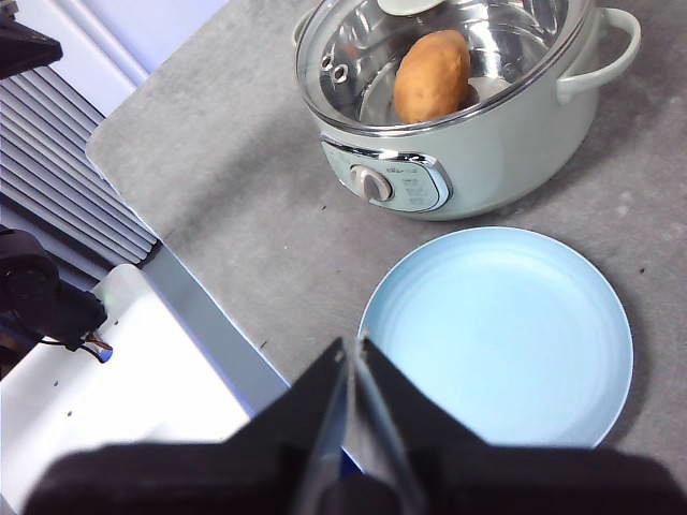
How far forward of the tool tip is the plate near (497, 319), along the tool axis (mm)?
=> The plate near (497, 319): 227 millimetres.
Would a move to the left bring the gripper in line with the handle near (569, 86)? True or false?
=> false
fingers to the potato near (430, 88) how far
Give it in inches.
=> I'd put it at 12.9 inches.
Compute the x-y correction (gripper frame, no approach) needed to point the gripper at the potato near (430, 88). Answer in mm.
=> The gripper should go 67 millimetres right and 56 millimetres up.
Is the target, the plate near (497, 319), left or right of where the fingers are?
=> Pretty sure it's right.
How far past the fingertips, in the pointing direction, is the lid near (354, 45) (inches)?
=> 15.5 inches along the approach axis.
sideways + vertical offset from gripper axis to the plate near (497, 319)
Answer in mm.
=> The in-plane displacement from the gripper axis to the plate near (497, 319) amounts to 117 millimetres right and 115 millimetres down.
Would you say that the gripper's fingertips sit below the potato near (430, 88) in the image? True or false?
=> True.
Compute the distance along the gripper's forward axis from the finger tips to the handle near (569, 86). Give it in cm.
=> Approximately 23.5 centimetres.
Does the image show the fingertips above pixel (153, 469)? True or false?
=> True.
